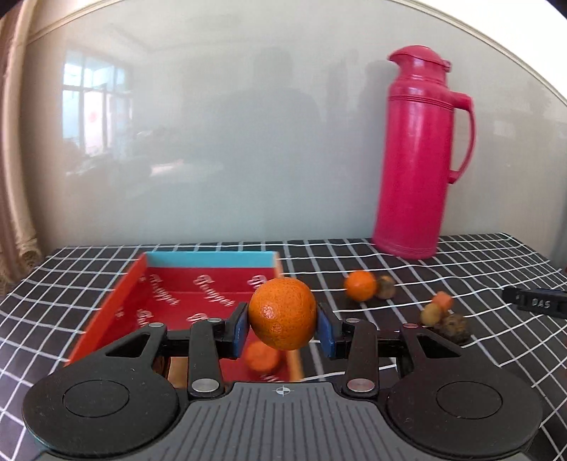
what is distance of the round orange at x=282, y=312 to the camera
Measure in m. A rough figure will do.
0.12 metres.
What distance is the surface at x=83, y=367 from the camera at? Measure in m. A rough figure will do.
0.05 metres.
Is the distance from the camera to the surface at x=421, y=286 greater than the distance to the surface at x=360, y=389?
Yes.
From this vantage point, how far off is the surface at x=245, y=396? Measure in m. A rough figure will do.
0.06 metres.
am i right that the surface at x=141, y=334 is further from camera than the surface at x=421, y=171
No.
What's the distance to the surface at x=381, y=271 from the camera position? Measure in m. A rough figure will do.
0.39 metres.
Please determine how far apart the round orange at x=282, y=312 and the surface at x=141, y=334 are. Measure in m. A rough figure will do.
0.07 metres.
